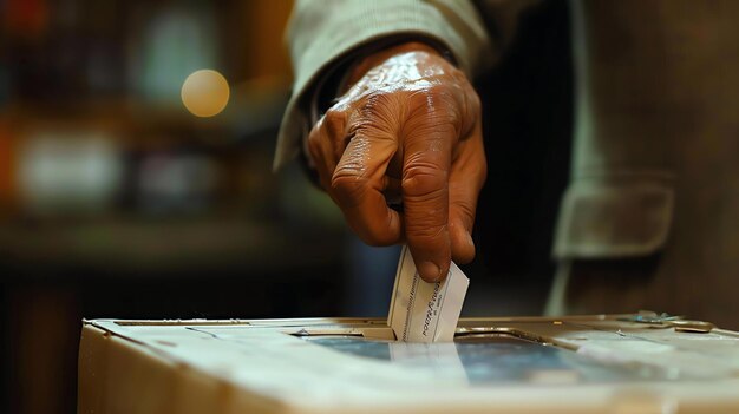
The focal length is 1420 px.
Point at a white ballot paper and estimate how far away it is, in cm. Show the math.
Position in the image: (425, 303)
Edges: (406, 245), (425, 341)
Size in pixels = √((425 − 406)² + (341 − 245)²) = 98 px
Real size ≈ 6.5 cm
Depth = focal length × real size / size in pixels = 1420 × 6.5 / 98 = 94.2 cm
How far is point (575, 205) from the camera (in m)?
1.310
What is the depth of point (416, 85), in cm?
99.6
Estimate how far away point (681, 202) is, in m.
1.252
